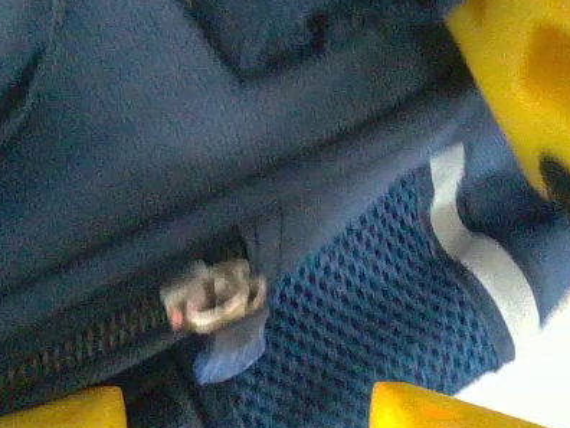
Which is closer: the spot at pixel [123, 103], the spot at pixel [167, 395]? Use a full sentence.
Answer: Of the spot at pixel [123, 103] and the spot at pixel [167, 395], the shallower in depth is the spot at pixel [123, 103].
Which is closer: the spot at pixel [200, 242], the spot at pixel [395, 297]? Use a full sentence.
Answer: Of the spot at pixel [200, 242] and the spot at pixel [395, 297], the shallower in depth is the spot at pixel [200, 242].
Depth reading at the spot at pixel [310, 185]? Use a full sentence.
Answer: The depth of the spot at pixel [310, 185] is 82 mm.
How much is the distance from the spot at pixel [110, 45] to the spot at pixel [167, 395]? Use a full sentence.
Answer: The spot at pixel [167, 395] lies at a distance from the spot at pixel [110, 45] of about 60 mm.
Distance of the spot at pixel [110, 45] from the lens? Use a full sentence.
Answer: From where the picture was taken, the spot at pixel [110, 45] is about 71 mm away.
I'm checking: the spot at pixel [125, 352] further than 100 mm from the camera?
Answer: Nope.
